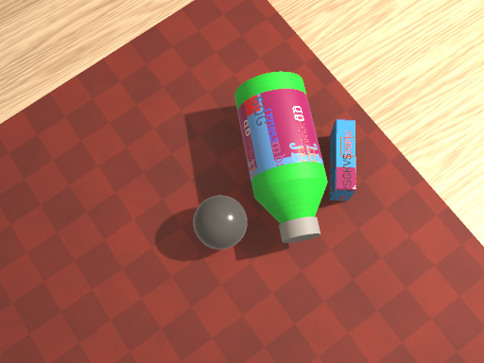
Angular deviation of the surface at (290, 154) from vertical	85 deg
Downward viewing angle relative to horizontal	74 deg
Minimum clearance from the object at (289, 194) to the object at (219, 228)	1.2 cm
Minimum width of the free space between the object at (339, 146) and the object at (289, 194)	0.5 cm
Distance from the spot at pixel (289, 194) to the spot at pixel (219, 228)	5.8 cm
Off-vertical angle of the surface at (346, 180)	90 deg
